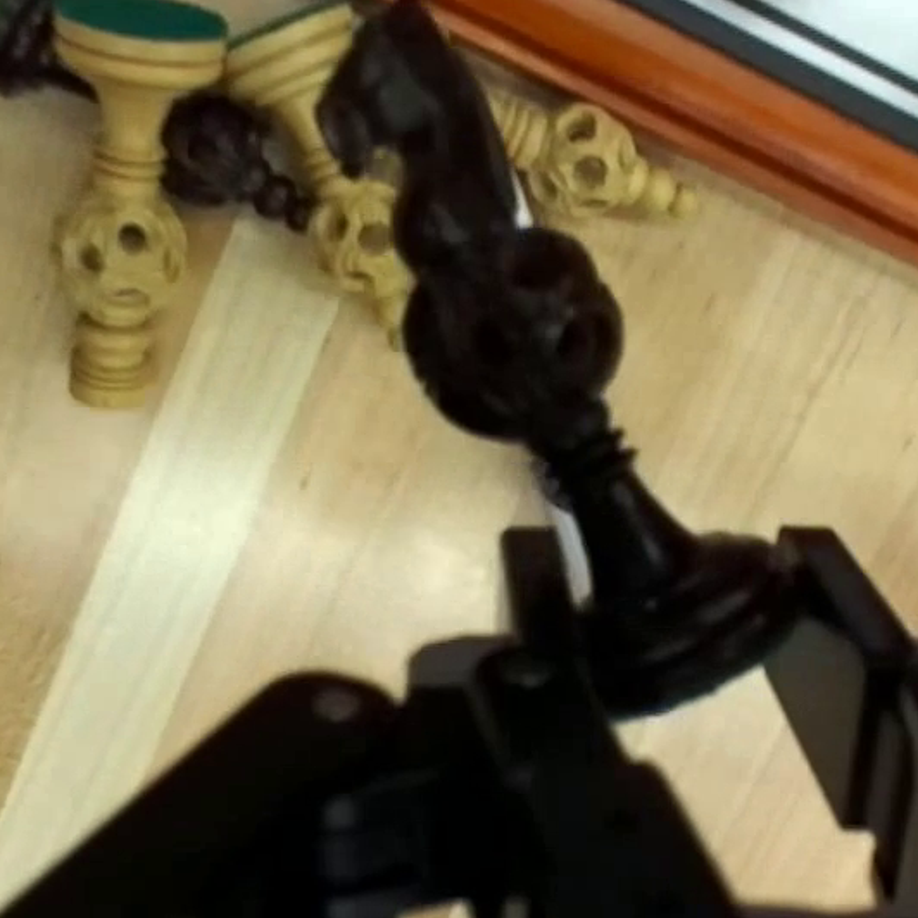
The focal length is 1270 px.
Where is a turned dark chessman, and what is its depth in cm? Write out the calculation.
Position in the image: (513, 326)
Edges: (442, 411), (619, 310)
Apparent size = √((619 - 442)² + (411 - 310)²) = 204 px
Real size ≈ 2.4 cm
Depth = focal length × real size / apparent size = 1270 × 2.4 / 204 = 14.9 cm
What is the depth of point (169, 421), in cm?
26.6
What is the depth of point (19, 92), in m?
0.234
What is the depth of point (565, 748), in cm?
11.0
